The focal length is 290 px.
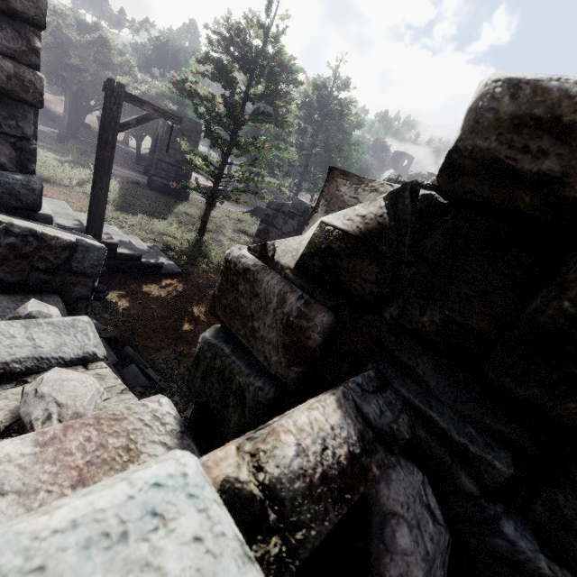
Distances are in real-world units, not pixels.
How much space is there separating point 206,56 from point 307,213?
25.9 feet

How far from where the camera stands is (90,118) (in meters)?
43.0

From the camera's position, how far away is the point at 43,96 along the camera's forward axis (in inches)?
162

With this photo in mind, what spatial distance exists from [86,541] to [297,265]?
104cm

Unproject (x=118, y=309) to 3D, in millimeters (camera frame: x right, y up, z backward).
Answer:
(-4202, -524, -7133)

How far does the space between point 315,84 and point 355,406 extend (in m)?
23.5

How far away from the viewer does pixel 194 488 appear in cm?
43

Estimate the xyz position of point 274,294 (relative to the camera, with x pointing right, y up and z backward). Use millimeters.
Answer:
(-62, -26, -1290)

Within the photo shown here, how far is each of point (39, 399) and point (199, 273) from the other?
9502mm

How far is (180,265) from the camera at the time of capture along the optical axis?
1084cm

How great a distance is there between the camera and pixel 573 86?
614 mm

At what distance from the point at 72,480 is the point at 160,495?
1068 mm

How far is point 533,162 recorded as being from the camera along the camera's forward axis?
0.67 metres

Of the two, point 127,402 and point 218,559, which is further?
point 127,402

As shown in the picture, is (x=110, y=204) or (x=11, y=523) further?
(x=110, y=204)

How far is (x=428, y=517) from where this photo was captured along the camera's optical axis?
2.38 ft

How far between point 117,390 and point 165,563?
199cm

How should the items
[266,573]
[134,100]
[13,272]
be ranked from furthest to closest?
1. [134,100]
2. [13,272]
3. [266,573]

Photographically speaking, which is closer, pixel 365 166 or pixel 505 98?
pixel 505 98

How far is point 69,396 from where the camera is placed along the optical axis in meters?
1.69

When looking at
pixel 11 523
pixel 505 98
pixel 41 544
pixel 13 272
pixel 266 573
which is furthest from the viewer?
pixel 13 272

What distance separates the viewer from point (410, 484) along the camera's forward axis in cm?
76

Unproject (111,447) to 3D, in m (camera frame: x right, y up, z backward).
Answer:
(-0.78, -0.70, -1.28)
